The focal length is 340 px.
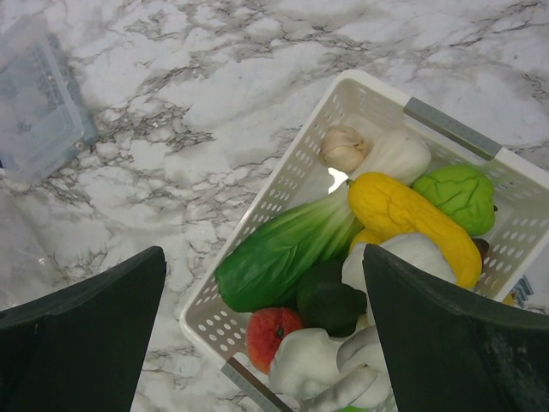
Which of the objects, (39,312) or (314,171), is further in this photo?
(314,171)

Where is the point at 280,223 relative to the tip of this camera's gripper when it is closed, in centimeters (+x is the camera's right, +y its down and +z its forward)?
(1.0, -0.4, 18.1)

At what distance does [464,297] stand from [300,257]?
0.756 ft

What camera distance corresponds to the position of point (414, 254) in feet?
0.74

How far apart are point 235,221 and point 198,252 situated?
63 mm

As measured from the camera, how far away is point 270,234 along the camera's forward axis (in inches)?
12.70

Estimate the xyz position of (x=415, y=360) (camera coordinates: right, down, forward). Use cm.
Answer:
(3.8, 4.2, 9.2)

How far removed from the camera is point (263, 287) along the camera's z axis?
314mm

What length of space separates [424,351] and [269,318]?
240 millimetres

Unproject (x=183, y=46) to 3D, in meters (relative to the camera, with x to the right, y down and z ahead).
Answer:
(-0.123, -0.211, 0.440)

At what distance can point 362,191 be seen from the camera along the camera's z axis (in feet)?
0.90

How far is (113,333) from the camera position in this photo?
10.0 centimetres

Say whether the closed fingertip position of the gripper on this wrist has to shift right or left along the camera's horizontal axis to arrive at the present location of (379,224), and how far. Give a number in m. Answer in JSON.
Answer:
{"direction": "right", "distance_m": 0.087}

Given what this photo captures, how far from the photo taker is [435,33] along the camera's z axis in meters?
0.35

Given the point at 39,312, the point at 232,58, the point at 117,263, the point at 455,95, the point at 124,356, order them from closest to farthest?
1. the point at 39,312
2. the point at 124,356
3. the point at 455,95
4. the point at 232,58
5. the point at 117,263

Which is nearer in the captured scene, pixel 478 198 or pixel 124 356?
pixel 124 356

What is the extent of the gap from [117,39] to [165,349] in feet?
1.40

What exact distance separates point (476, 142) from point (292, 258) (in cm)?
18.0

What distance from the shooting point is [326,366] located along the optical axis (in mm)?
277

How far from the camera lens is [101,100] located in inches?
18.62

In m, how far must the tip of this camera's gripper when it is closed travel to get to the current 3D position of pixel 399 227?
0.15

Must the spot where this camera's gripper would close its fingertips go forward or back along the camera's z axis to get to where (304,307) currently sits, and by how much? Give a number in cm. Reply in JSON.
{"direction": "forward", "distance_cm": 13.8}

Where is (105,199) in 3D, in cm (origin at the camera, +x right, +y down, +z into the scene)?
(-23.7, -1.1, 46.3)

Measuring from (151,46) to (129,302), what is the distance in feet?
1.45

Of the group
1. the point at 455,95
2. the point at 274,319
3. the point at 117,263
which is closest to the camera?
the point at 274,319

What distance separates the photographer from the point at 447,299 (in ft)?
0.28

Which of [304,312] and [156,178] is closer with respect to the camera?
[304,312]
